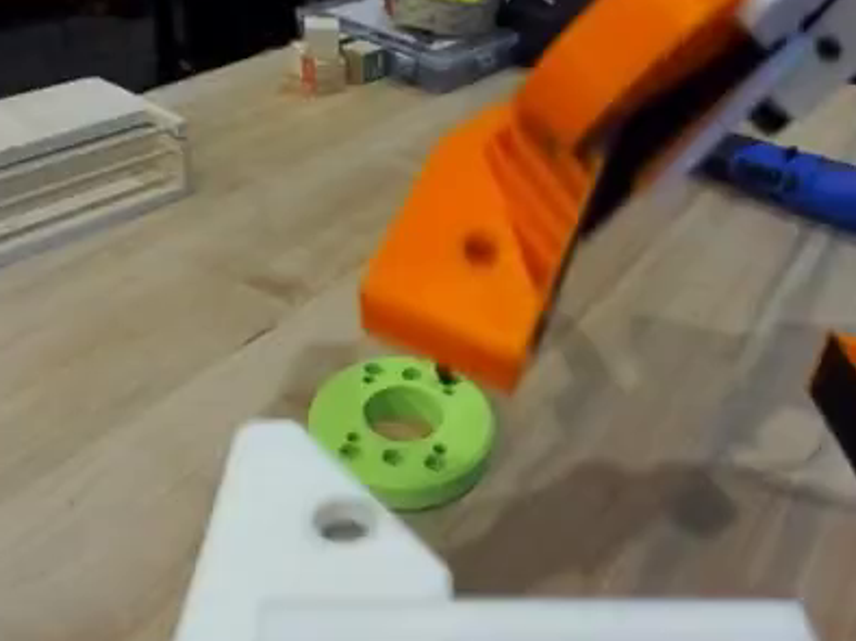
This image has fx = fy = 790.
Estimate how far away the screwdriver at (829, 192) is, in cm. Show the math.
Actual size ≈ 4.6 cm
Edges: (821, 221), (839, 161)
Size in pixels = √((839 - 821)² + (221 - 161)²) = 63 px
Distance = focal length × actual size / size in pixels = 790 × 4.6 / 63 = 57.7 cm
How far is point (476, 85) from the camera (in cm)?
77.3
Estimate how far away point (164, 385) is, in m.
0.405
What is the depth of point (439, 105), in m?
0.727
